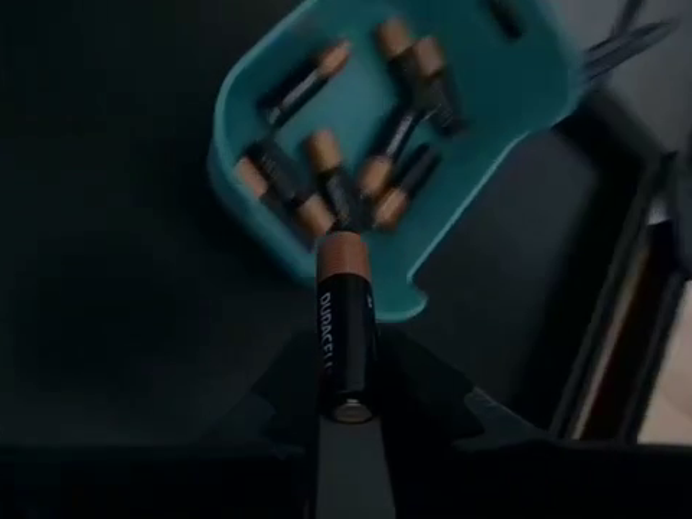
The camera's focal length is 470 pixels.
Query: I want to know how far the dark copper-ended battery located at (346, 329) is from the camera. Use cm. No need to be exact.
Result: 10 centimetres
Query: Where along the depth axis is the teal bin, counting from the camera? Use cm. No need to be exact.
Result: 22 centimetres
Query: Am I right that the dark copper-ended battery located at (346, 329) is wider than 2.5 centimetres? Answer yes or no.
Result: no
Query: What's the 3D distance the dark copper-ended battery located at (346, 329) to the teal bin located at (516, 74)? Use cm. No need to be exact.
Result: 19 centimetres
